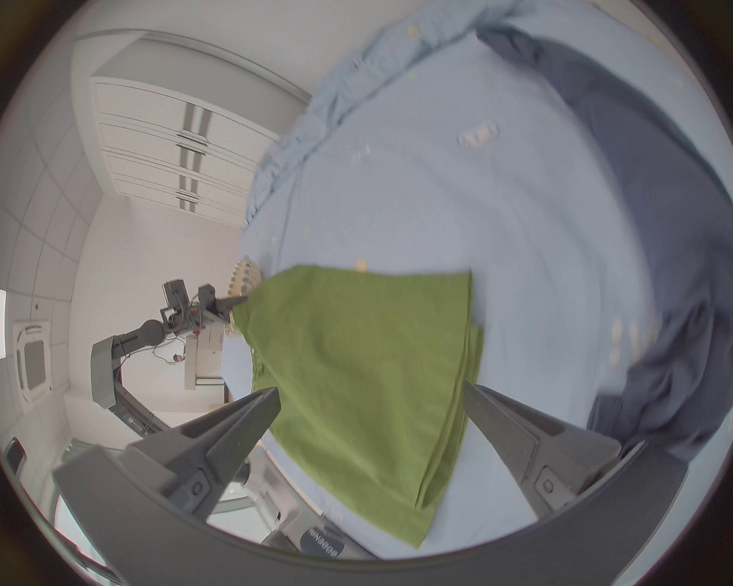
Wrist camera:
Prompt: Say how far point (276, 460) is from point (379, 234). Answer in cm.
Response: 55.8 cm

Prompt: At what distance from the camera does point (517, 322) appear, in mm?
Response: 135 mm

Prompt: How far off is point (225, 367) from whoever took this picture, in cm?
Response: 91.5 cm

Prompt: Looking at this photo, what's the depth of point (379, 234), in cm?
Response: 26.4 cm

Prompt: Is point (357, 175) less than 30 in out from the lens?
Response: yep

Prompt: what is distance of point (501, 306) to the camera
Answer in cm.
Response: 14.6 cm

